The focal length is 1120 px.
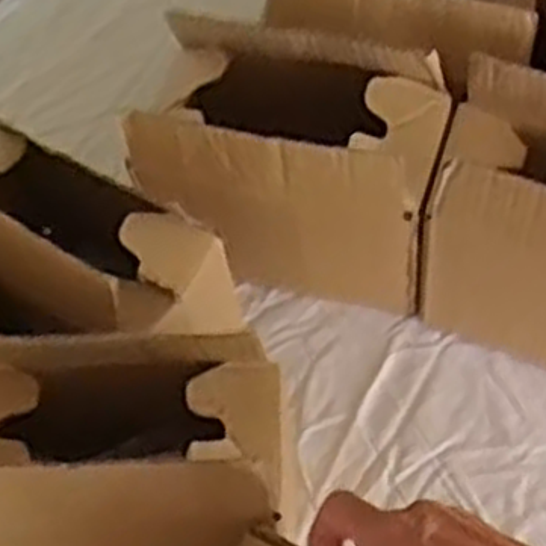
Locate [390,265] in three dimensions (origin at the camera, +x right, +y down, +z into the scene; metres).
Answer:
(0.073, -0.004, 0.701)

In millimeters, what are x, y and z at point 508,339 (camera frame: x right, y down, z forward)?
(148, 42, 707)

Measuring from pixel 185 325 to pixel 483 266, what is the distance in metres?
0.178

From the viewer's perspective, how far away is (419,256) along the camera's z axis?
0.685 metres

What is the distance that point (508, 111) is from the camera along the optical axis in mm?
681

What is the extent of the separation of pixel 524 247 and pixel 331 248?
127 millimetres

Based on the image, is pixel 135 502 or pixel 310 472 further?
pixel 310 472

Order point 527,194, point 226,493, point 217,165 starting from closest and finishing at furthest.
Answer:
point 226,493 < point 527,194 < point 217,165

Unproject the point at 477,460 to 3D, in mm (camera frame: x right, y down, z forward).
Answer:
(126, 116, 688)

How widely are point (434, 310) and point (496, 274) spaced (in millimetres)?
72

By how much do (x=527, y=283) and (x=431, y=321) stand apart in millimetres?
97

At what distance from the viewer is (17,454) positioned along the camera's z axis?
584 mm

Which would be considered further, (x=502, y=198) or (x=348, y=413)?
(x=348, y=413)

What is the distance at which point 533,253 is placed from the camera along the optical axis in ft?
2.085

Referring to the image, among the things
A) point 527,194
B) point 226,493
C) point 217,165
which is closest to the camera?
point 226,493

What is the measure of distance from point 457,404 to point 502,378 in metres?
0.034

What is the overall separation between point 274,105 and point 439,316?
17.4cm

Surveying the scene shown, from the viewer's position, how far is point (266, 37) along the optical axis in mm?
691

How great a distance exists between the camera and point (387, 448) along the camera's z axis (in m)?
0.709

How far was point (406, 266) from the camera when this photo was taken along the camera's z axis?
2.288ft

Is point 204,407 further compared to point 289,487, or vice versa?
point 289,487

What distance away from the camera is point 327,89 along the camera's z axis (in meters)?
0.676

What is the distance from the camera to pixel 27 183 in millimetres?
692
